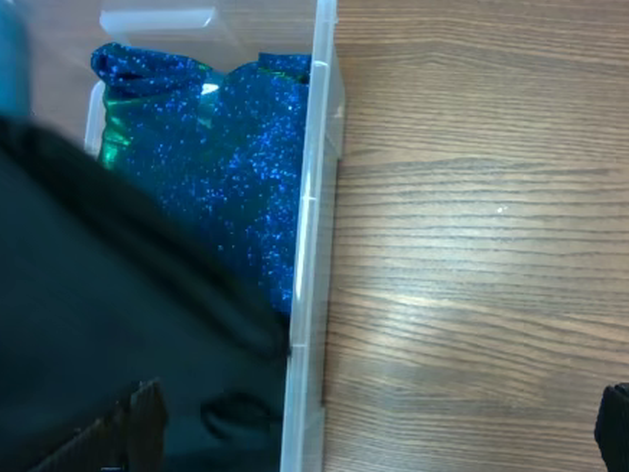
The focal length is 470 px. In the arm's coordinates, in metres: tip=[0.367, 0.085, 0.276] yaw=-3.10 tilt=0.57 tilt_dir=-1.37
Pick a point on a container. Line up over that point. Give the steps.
Container: at (18, 28)
Going straight down, the gripper lands at: (418, 324)
Error right in the picture ≈ -0.305 m
Error up in the picture ≈ 0.224 m
Picture right, in the arm's axes = (cos(yaw), sin(yaw)) = (cos(-3.10), sin(-3.10)) = (-0.999, -0.042)
Picture up, in the arm's axes = (-sin(yaw), cos(yaw)) = (0.042, -0.999)
Move = error right × picture right + error up × picture up = -0.305 × (-0.999, -0.042) + 0.224 × (0.042, -0.999) = (0.314, -0.211) m
Target = tip + move = (0.367, 0.085) + (0.314, -0.211) = (0.681, -0.126) m
Distance to move = √(0.314² + (-0.211)²) = 0.378 m
Already lined up (within 0.02 m)? 0.378 ≥ 0.02, so no
